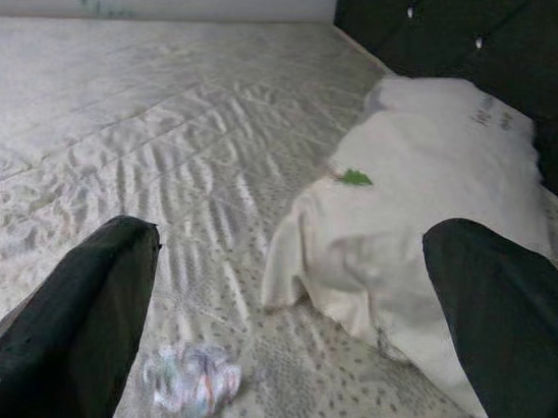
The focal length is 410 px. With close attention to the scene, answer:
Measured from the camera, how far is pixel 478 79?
3.071ft

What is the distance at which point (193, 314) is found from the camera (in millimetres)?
498

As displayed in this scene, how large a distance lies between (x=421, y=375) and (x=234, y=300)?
9.33 inches

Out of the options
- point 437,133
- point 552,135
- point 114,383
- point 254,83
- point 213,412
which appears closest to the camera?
point 114,383

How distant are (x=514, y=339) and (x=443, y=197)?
46.7 centimetres

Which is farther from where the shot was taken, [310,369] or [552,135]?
[552,135]

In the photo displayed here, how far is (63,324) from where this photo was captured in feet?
0.194

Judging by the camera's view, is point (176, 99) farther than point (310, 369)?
Yes

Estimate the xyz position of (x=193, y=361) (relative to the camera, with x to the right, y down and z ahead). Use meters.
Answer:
(-0.093, 0.166, 0.444)

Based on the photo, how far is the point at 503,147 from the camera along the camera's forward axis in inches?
24.25

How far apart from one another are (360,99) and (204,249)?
639 millimetres

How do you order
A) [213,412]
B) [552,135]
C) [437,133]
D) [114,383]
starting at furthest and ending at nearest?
[552,135] > [437,133] > [213,412] > [114,383]

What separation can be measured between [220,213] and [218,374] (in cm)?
27.3

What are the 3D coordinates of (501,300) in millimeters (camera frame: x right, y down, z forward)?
(40, 17, 77)

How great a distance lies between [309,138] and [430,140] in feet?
1.039

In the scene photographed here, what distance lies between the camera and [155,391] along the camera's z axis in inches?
16.48

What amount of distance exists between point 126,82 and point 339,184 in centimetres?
65.4

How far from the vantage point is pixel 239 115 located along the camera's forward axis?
89.5 cm

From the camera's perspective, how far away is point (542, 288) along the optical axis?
7.1cm

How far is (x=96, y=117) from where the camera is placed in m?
0.815

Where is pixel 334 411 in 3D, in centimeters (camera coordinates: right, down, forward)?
(5.8, 21.3, 43.6)

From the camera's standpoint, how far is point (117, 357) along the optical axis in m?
0.077

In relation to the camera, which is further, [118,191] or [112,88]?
[112,88]
